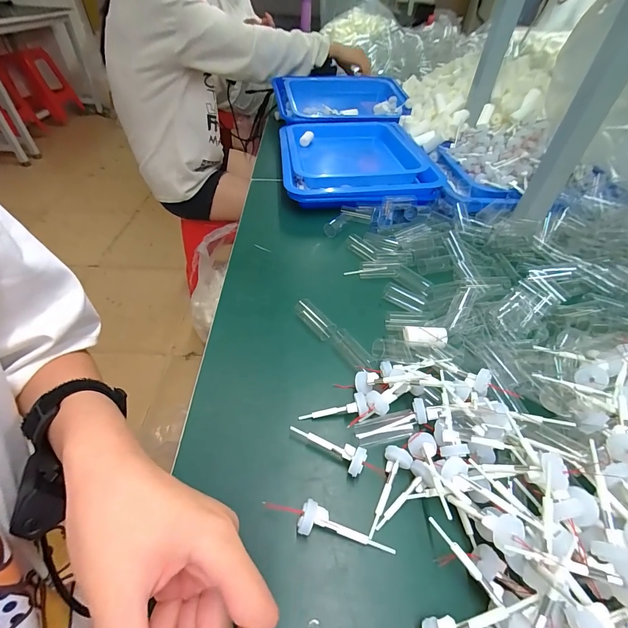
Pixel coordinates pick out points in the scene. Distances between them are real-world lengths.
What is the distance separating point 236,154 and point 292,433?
1131 mm

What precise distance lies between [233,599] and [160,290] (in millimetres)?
1449

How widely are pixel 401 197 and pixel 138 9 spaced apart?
2.455ft

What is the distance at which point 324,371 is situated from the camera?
0.314m

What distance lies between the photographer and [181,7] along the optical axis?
66.8 centimetres

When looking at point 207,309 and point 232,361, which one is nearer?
point 232,361

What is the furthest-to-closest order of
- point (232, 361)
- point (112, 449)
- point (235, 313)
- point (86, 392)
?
point (235, 313), point (232, 361), point (86, 392), point (112, 449)

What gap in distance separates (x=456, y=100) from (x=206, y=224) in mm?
806

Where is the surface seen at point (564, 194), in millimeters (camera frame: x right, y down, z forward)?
(388, -185, 498)

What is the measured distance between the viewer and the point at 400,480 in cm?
24.5

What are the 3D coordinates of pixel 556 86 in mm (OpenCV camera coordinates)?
(390, -366, 518)

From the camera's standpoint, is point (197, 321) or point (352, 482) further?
point (197, 321)

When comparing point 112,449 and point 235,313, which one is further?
point 235,313

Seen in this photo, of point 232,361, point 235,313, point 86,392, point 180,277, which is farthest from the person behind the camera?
point 180,277

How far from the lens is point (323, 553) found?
214 mm

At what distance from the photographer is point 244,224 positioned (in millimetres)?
504

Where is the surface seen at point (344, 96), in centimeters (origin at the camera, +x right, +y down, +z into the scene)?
(8.2, -58.4, 86.7)

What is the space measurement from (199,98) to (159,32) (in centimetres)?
15.6

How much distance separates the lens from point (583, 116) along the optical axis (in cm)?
40.2

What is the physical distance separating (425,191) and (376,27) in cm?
186.4

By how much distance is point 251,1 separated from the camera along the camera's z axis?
1.486m

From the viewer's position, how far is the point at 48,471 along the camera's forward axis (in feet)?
0.761

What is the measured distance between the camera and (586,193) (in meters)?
0.493
